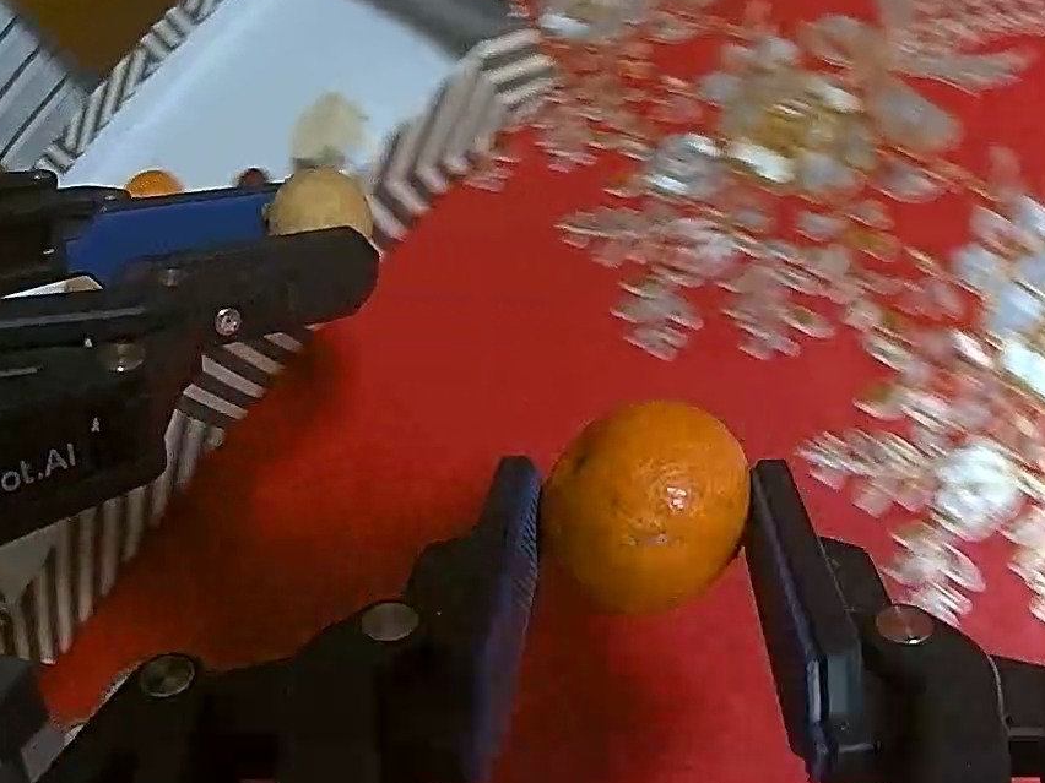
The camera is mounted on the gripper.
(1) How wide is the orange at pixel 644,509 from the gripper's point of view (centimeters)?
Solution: 3.2 centimetres
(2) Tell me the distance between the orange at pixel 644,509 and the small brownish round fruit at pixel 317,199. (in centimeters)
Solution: 9.7 centimetres
